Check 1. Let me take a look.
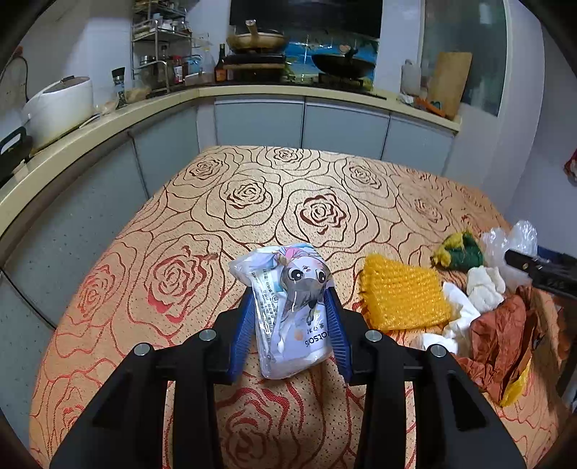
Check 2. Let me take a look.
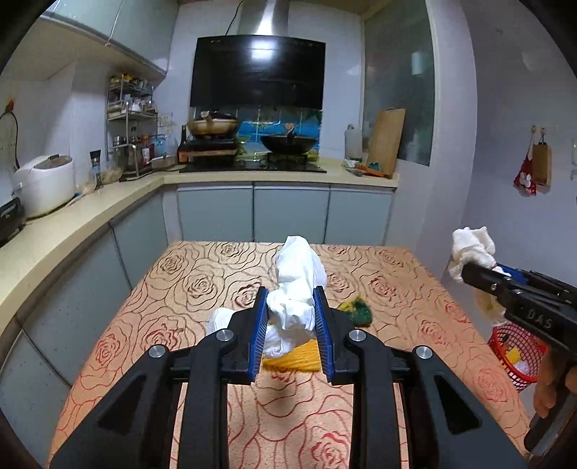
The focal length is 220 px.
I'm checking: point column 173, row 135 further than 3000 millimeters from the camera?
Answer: no
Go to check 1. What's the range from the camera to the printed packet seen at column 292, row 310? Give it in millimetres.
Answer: 102 millimeters
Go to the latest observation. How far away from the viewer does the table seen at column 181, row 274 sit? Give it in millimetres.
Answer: 425 millimeters
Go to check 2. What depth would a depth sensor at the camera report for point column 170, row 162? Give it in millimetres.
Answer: 1129 millimeters
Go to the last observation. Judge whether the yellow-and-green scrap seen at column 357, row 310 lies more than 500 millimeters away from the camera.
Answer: no
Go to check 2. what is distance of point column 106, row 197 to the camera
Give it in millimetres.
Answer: 580 millimeters
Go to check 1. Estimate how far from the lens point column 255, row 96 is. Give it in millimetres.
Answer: 738 millimeters
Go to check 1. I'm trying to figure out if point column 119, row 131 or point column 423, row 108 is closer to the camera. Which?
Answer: point column 119, row 131
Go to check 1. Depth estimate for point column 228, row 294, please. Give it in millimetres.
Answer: 173 millimeters
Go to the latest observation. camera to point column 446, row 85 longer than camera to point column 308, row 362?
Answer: yes
